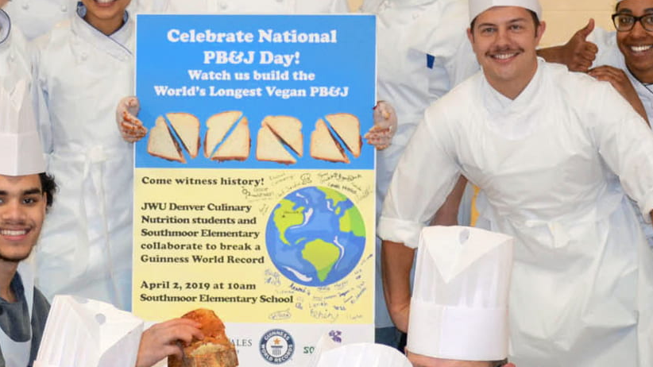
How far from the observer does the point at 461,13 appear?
441 cm

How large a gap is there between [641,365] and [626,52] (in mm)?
898

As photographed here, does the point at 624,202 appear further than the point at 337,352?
Yes

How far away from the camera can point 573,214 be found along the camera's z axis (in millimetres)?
3817

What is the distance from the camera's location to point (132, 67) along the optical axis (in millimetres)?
4263

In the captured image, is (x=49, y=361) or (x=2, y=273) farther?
(x=2, y=273)

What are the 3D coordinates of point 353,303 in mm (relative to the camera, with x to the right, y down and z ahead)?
(74, 335, 4045)

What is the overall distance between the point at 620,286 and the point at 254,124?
1087 mm

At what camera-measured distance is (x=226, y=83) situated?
4.04 metres

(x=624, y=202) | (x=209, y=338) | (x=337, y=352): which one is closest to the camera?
(x=337, y=352)

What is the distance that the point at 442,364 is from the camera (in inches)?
104

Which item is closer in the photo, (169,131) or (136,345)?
(136,345)

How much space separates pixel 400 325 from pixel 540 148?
65 cm

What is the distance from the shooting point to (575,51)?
4.40m

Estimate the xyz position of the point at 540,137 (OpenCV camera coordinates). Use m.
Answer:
(0.55, -0.12, 3.74)

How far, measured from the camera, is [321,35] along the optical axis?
405 cm

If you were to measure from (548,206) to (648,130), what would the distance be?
32 cm

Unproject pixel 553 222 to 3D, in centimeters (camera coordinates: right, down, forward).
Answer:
(59, 10, 382)

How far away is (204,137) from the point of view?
159 inches

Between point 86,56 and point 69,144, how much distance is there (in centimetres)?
27

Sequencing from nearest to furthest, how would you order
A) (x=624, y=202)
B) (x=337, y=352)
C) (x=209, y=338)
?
1. (x=337, y=352)
2. (x=209, y=338)
3. (x=624, y=202)

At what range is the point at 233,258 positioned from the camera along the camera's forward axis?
159 inches

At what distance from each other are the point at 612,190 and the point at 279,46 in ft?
3.26
